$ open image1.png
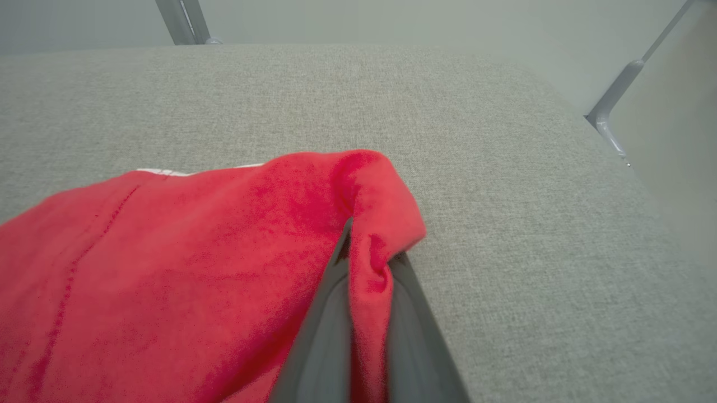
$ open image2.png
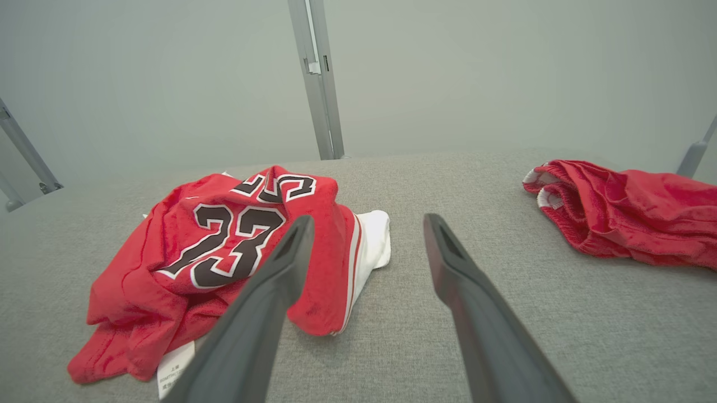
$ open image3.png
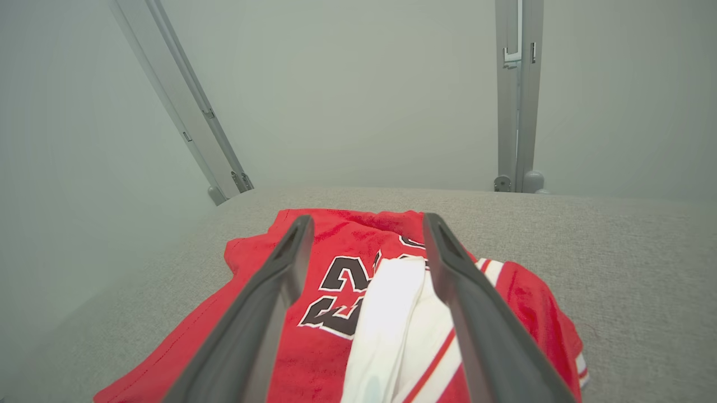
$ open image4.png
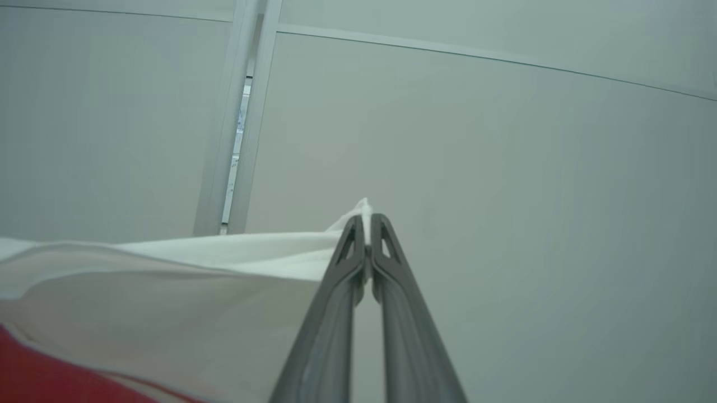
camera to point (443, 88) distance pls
498 millimeters

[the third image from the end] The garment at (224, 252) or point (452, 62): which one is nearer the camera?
the garment at (224, 252)

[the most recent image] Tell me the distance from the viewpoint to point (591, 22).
520 millimeters

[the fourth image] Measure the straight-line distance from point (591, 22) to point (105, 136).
920 millimeters

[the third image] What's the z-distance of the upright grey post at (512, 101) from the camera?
547 millimeters

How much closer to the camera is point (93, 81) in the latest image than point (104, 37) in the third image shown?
291 millimeters

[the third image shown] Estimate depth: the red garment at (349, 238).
320 millimeters

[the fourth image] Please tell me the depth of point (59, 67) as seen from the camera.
441 millimeters

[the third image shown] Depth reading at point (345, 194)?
476 millimeters

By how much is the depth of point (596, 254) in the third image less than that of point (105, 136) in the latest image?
208 millimeters

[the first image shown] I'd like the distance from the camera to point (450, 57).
294 millimeters

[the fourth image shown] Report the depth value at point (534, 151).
504 millimeters

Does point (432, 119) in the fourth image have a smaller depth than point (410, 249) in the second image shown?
nope

